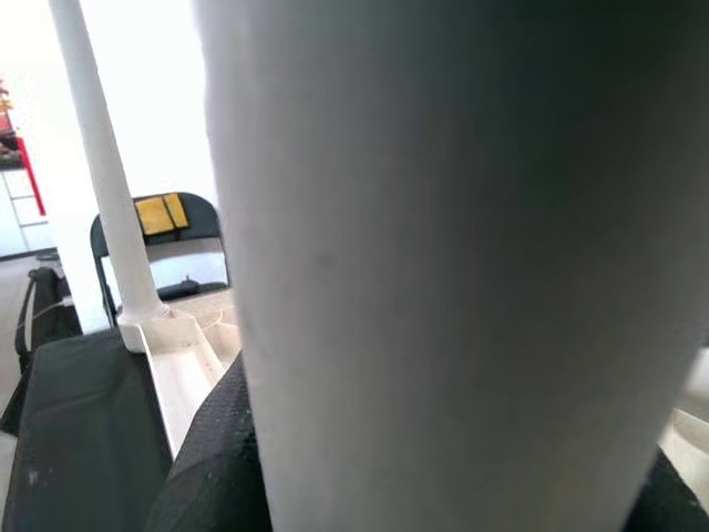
lens-to-spot at (521, 163) distance (centimeters) ... 4
distance from camera to the held leg at (443, 255) (centimeters) ... 4
depth order the spot at (413, 239) vs the spot at (115, 439) - farther ... spot at (115, 439)
the spot at (225, 436) z distance from camera (centimeters) ... 6
the spot at (60, 42) depth estimate (centimeters) ... 42
